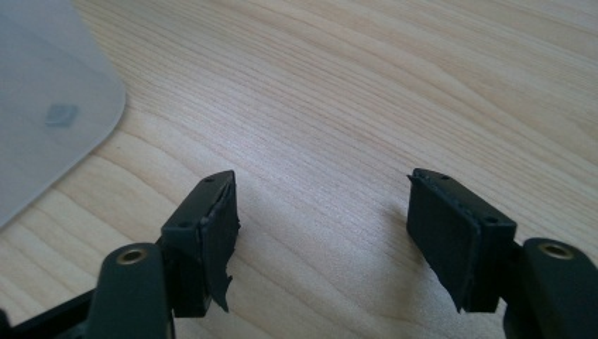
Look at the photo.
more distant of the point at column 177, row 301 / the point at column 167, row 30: the point at column 167, row 30
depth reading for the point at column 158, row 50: 15.1 centimeters
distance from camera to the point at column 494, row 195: 11.2 centimeters
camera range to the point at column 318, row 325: 9.1 centimeters
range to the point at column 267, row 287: 9.6 centimeters
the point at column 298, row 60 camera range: 14.8 centimeters
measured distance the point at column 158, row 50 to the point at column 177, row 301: 13.0 centimeters
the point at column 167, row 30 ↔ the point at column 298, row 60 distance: 7.2 centimeters
